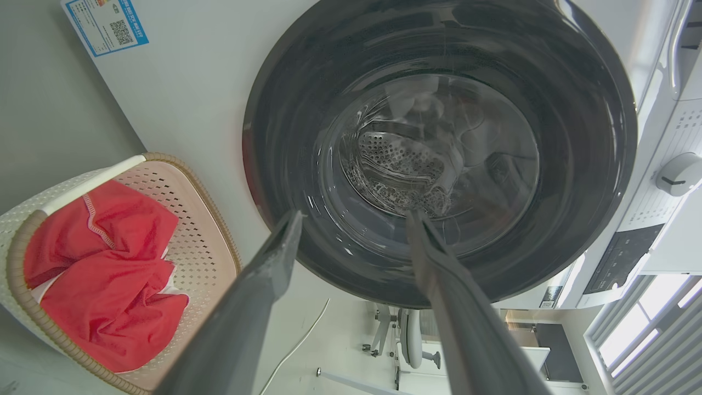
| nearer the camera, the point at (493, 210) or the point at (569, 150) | the point at (569, 150) |
